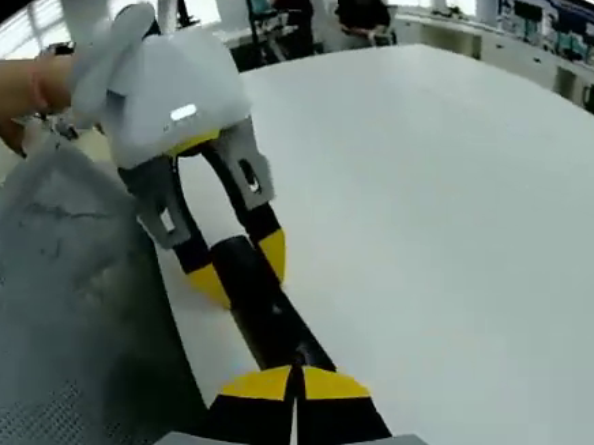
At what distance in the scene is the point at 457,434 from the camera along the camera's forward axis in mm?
122

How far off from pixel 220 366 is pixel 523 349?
0.750 ft

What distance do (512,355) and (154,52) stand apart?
10.96 inches

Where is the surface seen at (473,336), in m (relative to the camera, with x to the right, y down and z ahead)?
(0.130, 0.083, 0.170)

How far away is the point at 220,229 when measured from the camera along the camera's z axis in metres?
0.284

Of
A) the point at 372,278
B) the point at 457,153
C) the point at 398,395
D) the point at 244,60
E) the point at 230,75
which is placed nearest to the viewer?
the point at 230,75

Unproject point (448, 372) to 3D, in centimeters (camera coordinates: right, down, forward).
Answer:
(10.4, 10.1, 15.6)

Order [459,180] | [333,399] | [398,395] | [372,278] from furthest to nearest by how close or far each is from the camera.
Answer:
1. [459,180]
2. [372,278]
3. [398,395]
4. [333,399]

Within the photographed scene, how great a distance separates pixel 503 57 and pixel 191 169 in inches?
110.03

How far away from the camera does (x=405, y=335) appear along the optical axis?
18.2 cm

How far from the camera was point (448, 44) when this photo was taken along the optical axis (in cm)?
228.6

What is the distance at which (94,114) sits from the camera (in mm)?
86

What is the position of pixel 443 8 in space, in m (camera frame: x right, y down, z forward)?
(2.553, -3.719, 3.451)

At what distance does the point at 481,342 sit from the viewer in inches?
6.49

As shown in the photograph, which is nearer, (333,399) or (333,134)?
(333,399)

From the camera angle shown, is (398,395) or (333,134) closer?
(398,395)

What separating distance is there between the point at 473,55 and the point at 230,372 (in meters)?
3.385

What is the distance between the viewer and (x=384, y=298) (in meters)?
0.207

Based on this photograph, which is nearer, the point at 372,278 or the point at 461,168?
the point at 372,278

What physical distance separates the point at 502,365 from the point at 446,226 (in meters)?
0.142

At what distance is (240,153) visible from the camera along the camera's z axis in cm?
17.5

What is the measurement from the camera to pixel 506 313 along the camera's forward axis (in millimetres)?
176

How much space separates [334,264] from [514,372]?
174 millimetres
